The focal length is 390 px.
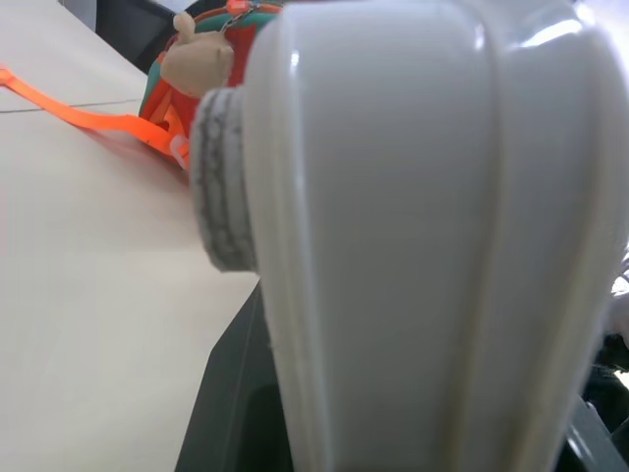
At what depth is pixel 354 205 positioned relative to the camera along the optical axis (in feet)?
0.157

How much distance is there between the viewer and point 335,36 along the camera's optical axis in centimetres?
4.8

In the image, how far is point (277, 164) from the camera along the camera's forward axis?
4.7 centimetres

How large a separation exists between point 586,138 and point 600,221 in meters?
0.010

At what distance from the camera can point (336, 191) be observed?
0.047m

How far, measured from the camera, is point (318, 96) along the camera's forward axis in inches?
1.81

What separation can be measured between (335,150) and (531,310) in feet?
0.109

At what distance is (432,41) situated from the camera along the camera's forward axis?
0.048m

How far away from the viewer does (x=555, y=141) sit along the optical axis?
0.147ft

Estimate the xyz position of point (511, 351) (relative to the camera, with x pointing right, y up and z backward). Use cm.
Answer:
(2.7, -1.6, -5.3)

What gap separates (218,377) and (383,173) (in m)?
0.040

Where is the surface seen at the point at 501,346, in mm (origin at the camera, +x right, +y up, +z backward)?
(26, -15, -53)

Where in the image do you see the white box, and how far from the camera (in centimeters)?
[423,225], 4.9 centimeters

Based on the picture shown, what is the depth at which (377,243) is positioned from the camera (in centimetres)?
4.9

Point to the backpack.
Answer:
(166, 93)

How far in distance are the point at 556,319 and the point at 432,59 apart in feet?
0.123
